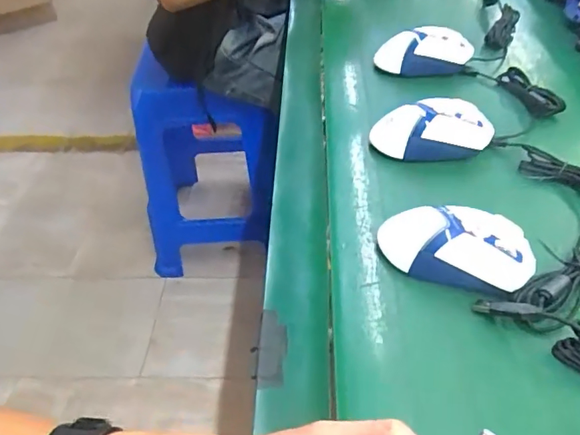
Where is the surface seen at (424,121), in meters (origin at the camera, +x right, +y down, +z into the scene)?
(0.141, -0.101, 0.510)

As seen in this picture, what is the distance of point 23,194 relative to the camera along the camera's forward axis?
74.55 inches

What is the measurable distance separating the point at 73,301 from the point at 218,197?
0.609 meters

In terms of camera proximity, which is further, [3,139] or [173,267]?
[3,139]

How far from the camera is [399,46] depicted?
668 mm

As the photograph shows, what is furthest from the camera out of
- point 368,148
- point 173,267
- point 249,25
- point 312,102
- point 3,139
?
point 3,139

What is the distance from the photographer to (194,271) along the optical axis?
1451 millimetres

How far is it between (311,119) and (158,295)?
3.221 feet

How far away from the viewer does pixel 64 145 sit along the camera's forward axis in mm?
2094

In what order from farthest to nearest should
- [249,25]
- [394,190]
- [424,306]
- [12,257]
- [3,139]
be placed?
[3,139]
[12,257]
[249,25]
[394,190]
[424,306]

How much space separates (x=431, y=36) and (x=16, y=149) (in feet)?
6.680

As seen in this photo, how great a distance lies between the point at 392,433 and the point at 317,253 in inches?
9.20

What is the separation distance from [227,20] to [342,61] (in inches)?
11.24

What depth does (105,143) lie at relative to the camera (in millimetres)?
2053

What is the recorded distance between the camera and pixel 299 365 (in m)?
0.350

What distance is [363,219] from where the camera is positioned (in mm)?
461

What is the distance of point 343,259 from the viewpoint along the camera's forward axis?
0.433 m

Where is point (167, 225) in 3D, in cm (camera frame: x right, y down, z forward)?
(-34.7, 2.4, 137.6)

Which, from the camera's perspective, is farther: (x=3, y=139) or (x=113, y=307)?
(x=3, y=139)

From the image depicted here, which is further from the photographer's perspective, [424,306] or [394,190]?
[394,190]

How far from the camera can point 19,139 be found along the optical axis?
7.230 feet

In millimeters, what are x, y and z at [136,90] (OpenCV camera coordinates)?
(-381, -317, 1208)

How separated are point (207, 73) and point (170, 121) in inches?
8.03
